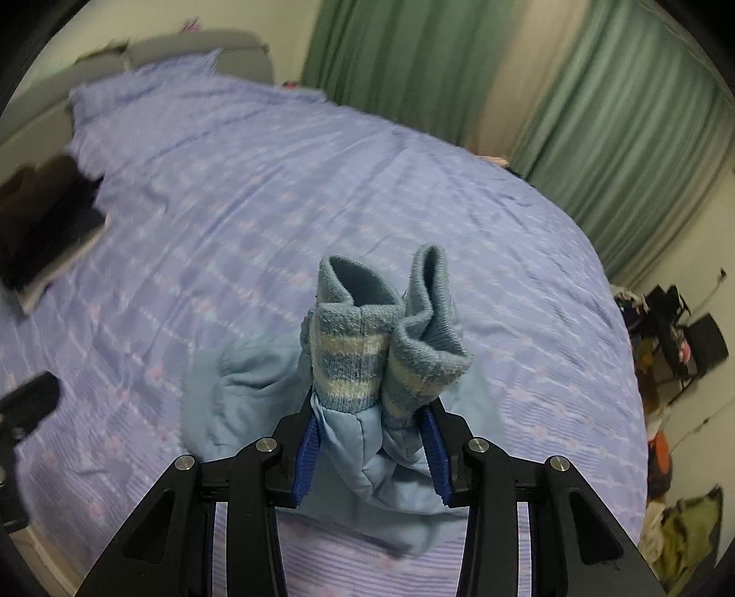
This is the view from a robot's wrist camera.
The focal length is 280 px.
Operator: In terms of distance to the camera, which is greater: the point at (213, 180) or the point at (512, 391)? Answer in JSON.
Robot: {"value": "point at (213, 180)"}
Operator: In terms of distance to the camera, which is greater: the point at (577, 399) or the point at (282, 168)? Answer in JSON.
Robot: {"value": "point at (282, 168)"}
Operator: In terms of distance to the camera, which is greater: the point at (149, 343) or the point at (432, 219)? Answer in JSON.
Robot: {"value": "point at (432, 219)"}
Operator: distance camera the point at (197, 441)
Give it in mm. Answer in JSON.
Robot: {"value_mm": 178}
